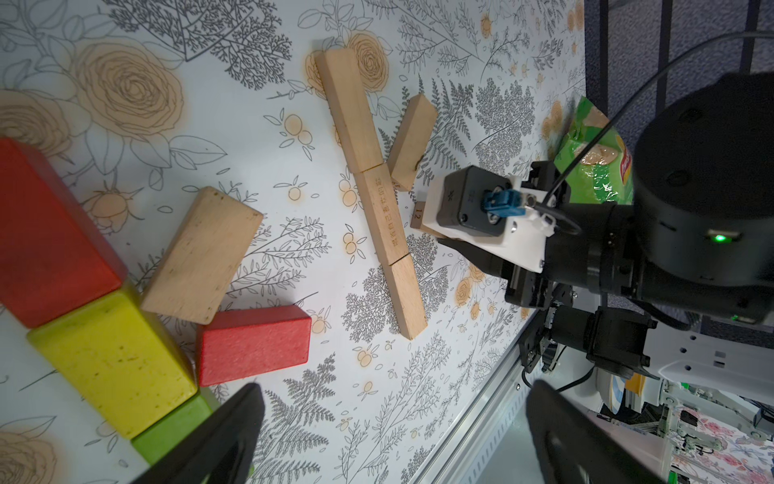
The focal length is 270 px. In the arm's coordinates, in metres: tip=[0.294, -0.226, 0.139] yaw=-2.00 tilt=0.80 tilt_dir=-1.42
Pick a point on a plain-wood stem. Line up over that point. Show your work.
Plain-wood stem: pixel (379, 210)
Where the gripper would land: (293, 321)
Gap right in the picture ≈ 0.074 m
Gap up in the picture ≈ 0.065 m
Picture right, in the arm's axes = (cos(yaw), sin(yaw)) = (cos(-2.00), sin(-2.00)) = (-0.416, -0.909)
Picture up, in the arm's axes = (-sin(yaw), cos(yaw)) = (0.909, -0.416)
Move = gap right × picture right + gap up × picture up = 0.074 × (-0.416, -0.909) + 0.065 × (0.909, -0.416) = (0.028, -0.094) m
Target = tip + move = (0.294, -0.226) + (0.028, -0.094) = (0.322, -0.320) m
Distance to move = √(0.028² + (-0.094)²) = 0.098 m
Lined up already (within 0.02 m)? 0.098 ≥ 0.02, so no
